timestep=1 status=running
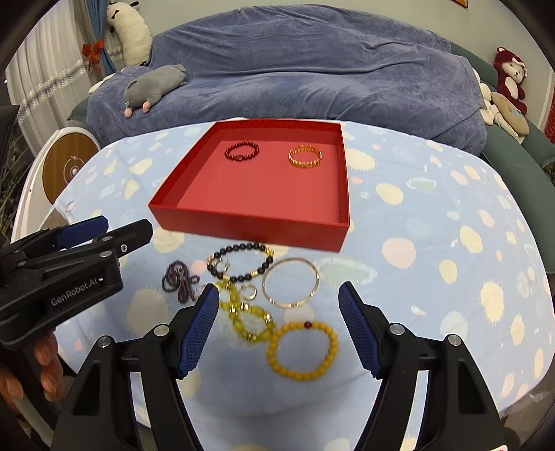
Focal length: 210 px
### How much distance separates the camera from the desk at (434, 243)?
0.238 meters

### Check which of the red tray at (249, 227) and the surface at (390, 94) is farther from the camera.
The surface at (390, 94)

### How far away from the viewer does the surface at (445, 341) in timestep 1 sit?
0.061 meters

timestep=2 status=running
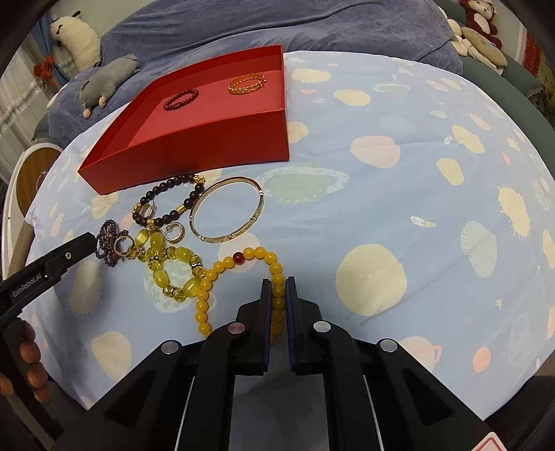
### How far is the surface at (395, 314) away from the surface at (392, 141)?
0.156 meters

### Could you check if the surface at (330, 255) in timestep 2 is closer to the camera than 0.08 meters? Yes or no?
No

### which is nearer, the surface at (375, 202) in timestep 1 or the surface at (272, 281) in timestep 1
The surface at (272, 281) in timestep 1

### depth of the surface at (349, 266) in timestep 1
0.231 meters

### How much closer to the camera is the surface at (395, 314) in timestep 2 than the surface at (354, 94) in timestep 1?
0.625 meters

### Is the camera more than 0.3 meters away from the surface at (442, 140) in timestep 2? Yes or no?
No

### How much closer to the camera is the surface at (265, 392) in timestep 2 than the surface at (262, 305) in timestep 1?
0.113 meters

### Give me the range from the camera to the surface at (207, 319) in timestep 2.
0.123 meters

